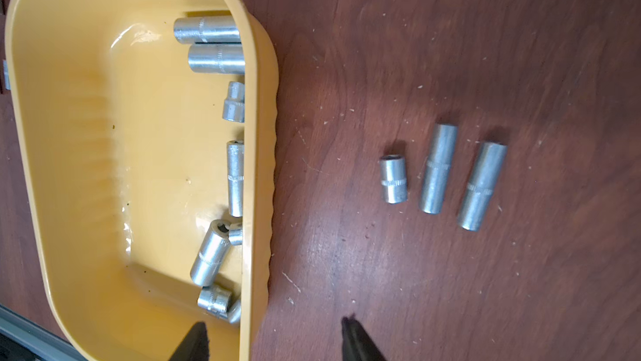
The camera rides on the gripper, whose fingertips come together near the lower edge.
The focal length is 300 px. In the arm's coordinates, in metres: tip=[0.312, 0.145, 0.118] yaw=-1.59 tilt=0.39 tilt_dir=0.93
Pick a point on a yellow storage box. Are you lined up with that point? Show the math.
Yellow storage box: at (77, 141)
Spot straight below the gripper: (334, 216)
Gap right in the image ≈ -0.186 m
Gap up in the image ≈ 0.040 m
Image right, in the arm's axes = (cos(yaw), sin(yaw)) = (cos(-1.59), sin(-1.59)) = (-0.019, -1.000)
Image up, in the arm's axes = (-sin(yaw), cos(yaw)) = (1.000, -0.019)
Move = gap right * image right + gap up * image up = -0.186 * (-0.019, -1.000) + 0.040 * (1.000, -0.019) = (0.044, 0.185) m
New position = tip + move = (0.312, 0.145) + (0.044, 0.185) = (0.356, 0.330) m
Length of the move = sqrt(0.044^2 + 0.185^2) = 0.190 m
Lined up (within 0.02 m)? 0.190 >= 0.02, so no
